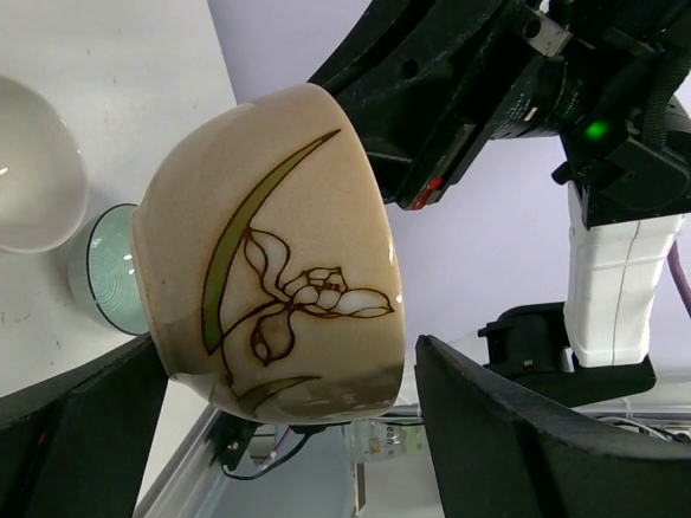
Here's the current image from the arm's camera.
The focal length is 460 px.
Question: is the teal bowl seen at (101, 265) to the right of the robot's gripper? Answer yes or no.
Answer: no

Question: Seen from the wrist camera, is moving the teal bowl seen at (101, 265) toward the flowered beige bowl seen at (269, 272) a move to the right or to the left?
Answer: right

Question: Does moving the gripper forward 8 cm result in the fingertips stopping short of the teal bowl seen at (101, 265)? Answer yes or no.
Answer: yes

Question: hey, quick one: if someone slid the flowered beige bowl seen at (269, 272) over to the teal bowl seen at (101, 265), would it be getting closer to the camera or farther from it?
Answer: farther

